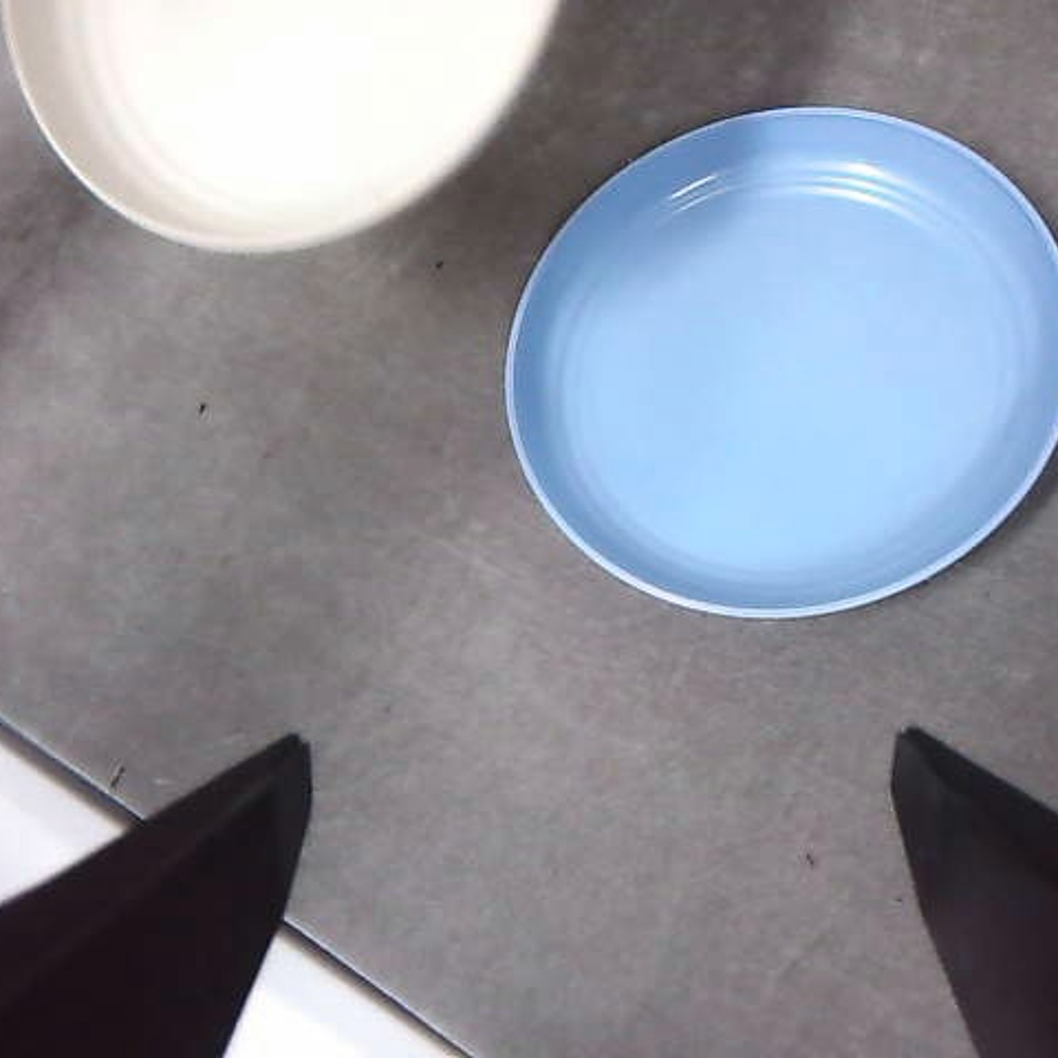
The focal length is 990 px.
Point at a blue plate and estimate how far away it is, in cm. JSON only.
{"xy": [794, 355], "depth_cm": 37.2}
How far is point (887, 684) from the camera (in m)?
0.332
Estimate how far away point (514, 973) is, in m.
0.331
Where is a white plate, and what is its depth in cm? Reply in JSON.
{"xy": [265, 100], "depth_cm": 38.4}
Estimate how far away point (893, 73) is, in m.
0.407
